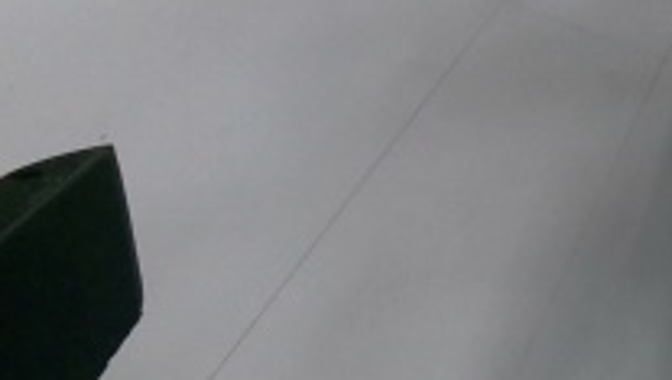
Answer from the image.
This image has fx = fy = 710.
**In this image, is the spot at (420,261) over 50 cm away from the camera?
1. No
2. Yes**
1.

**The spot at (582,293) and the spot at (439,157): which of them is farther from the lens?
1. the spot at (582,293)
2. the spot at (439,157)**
2.

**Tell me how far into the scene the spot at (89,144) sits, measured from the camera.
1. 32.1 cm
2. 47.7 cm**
1.

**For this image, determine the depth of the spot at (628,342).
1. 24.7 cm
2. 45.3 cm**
1.

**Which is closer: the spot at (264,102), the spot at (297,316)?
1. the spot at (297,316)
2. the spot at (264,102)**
1.

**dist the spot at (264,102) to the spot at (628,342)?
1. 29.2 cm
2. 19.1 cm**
2.

